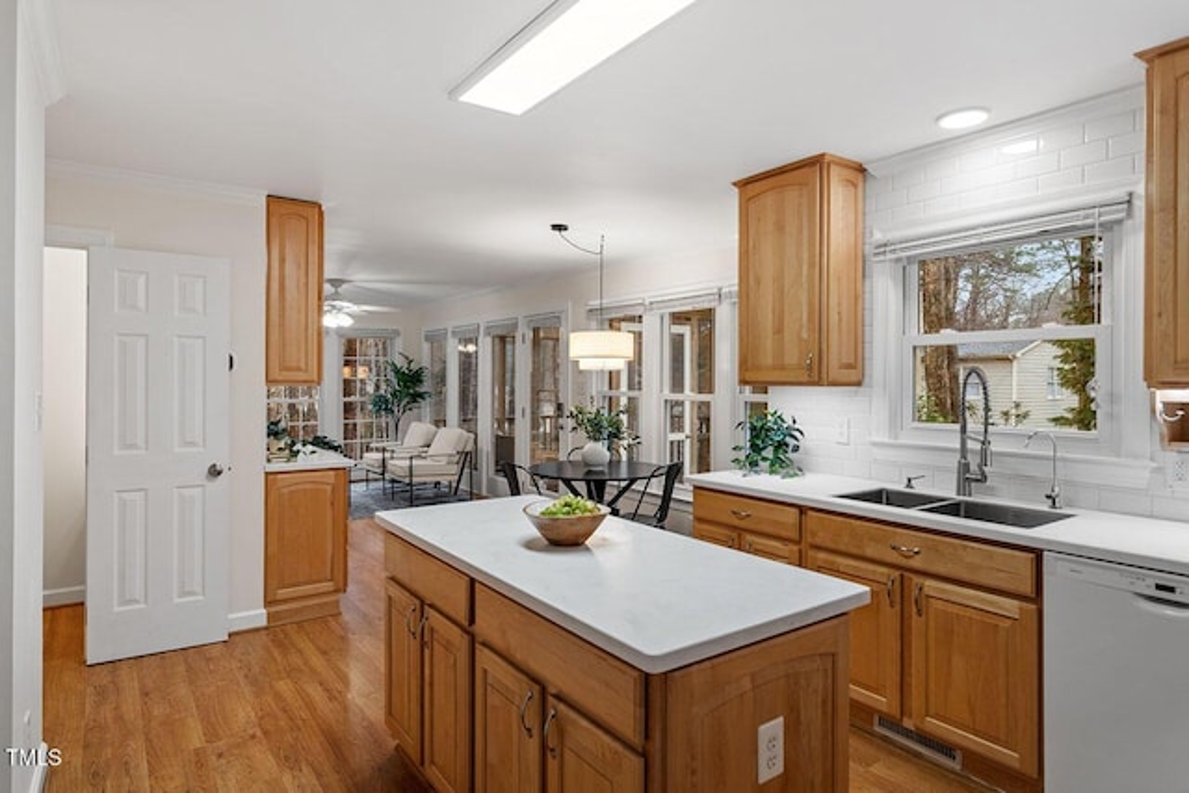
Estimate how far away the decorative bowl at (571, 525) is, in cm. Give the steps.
Endpoints: (523, 509), (608, 515)
Actual span ≈ 25.0 cm
Span in the image = √((608 - 523)² + (515 - 509)²) = 85 px
Focal length ≈ 710 px
Depth = focal length · actual span / span in the image = 710 · 25.0 / 85 = 208.8 cm
